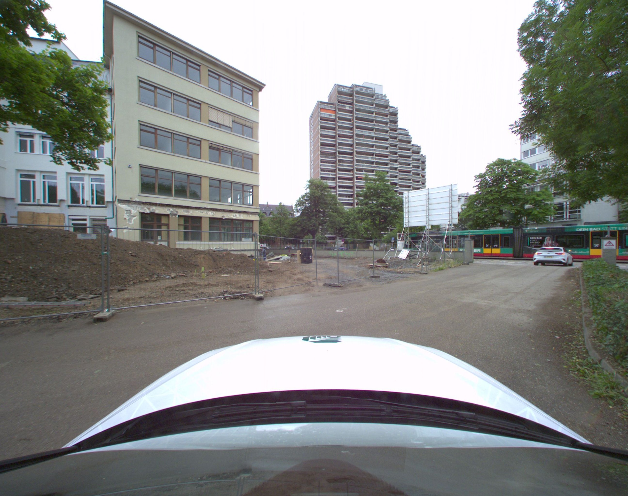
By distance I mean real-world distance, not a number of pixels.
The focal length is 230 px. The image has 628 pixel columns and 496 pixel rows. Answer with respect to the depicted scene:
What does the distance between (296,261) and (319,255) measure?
8.15 meters

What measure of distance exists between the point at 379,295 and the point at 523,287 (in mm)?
5605

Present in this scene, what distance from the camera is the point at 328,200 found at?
39.1 metres

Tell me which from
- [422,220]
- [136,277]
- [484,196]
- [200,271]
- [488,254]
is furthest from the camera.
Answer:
[484,196]

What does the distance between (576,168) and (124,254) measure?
1735 centimetres

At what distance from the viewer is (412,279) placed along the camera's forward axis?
11582 millimetres

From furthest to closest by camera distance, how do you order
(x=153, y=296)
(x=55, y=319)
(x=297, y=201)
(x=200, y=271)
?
(x=297, y=201), (x=200, y=271), (x=153, y=296), (x=55, y=319)

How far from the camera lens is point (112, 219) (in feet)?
79.6

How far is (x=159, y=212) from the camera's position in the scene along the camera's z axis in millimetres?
21773

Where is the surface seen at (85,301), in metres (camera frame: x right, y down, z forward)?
(-6.71, 1.55, 6.77)

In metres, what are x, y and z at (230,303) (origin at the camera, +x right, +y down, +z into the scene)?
(-2.50, 1.59, 6.70)

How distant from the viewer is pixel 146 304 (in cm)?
622

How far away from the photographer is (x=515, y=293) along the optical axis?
7540 mm

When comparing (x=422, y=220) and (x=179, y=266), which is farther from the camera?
(x=422, y=220)

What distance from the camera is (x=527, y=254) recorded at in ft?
78.1

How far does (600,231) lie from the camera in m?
20.3

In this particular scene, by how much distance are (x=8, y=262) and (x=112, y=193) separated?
20199 millimetres

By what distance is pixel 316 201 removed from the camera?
39.9 metres

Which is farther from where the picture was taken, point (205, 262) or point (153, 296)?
point (205, 262)

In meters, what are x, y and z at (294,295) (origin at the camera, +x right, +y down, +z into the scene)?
(-0.78, 1.57, 7.68)

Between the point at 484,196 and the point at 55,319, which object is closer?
the point at 55,319

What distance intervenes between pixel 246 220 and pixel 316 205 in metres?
14.3

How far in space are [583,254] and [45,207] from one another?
5060 centimetres
